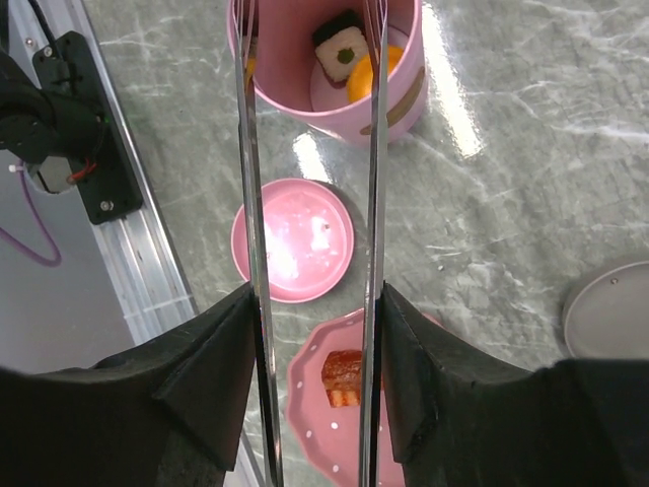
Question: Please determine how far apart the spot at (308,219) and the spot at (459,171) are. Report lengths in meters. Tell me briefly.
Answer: Roughly 0.141m.

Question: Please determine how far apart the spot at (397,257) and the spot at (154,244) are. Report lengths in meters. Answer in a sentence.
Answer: I'd say 0.262m.

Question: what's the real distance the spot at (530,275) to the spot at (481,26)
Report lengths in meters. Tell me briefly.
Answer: Looks like 0.211m.

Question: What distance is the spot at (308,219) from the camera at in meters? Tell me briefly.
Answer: Depth: 0.373m.

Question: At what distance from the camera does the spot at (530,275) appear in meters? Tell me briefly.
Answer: About 0.338m.

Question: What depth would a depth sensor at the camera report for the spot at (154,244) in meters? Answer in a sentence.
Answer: The depth is 0.433m.

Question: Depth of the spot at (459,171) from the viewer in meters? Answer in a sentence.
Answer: It's about 0.343m away.

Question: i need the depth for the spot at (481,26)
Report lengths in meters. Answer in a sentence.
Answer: The depth is 0.325m.

